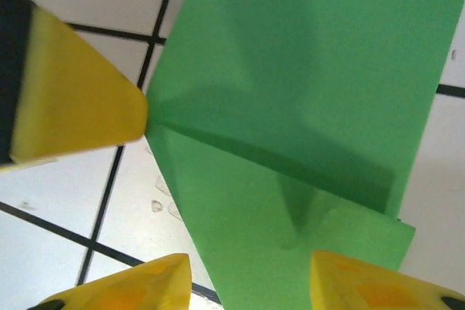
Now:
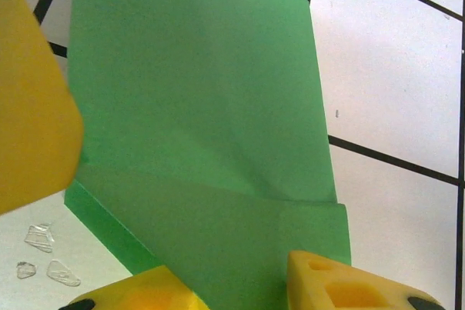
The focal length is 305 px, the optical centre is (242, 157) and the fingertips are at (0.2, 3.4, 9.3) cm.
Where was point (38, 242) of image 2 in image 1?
[162, 187]
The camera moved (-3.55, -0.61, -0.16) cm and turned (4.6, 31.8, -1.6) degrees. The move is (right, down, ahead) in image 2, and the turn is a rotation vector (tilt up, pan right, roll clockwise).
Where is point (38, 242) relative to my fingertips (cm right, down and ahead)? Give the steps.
Same point in image 1: (162, 187)
Lens distortion: small
Corrected for the turn = (162, 187) rotated by (-4.6, -31.8, 1.6) degrees = (-85, 224)
Parallax in x = -85 - 38 = -123 px
Pixels from centre = -85 - 242 = -327 px
Depth = (focal length * move right - pixels from centre * move ahead) / parallax = (305 * (-3.55) - (-327) * (-0.16)) / (-123) = (-1082.75 - 52.32) / (-123) = -1135.07 / (-123) = 9.2 cm
Right of the camera = (x - centre x) * depth / focal length = (38 - 242) * 9.2 / 305 = -6.2 cm
Down from the camera = (y - centre y) * depth / focal length = (242 - 157) * 9.2 / 305 = 2.6 cm
From the fingertips = (right, down, depth) - fingertips = (-6.2, 2.6, 9.2) - (0.2, 3.4, 9.3) = (-6.4, -0.8, -0.1) cm
Between the fingers? no
